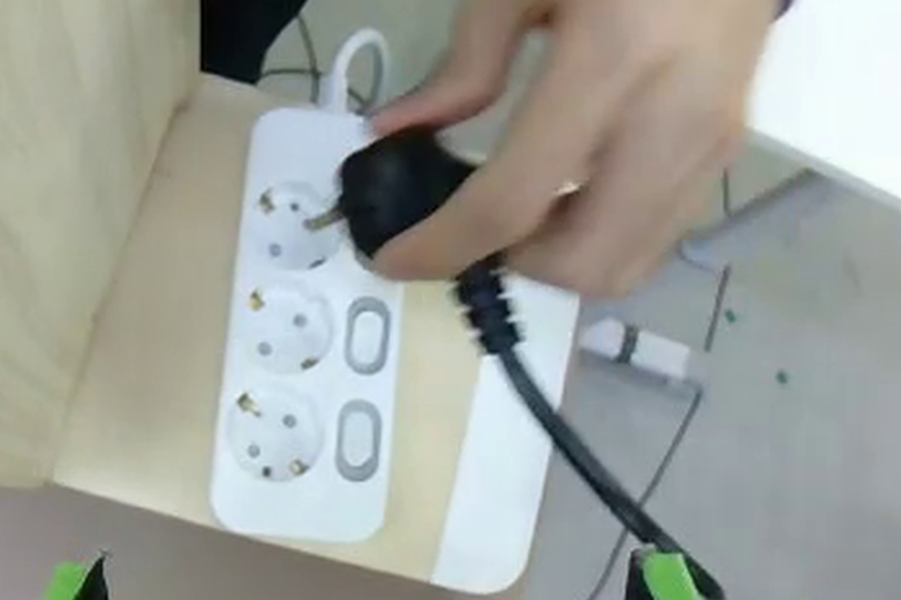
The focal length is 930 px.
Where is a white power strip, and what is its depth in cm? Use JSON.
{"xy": [310, 366], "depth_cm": 36.6}
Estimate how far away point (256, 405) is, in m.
0.36
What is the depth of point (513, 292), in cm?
42.7
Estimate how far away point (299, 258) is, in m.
0.37
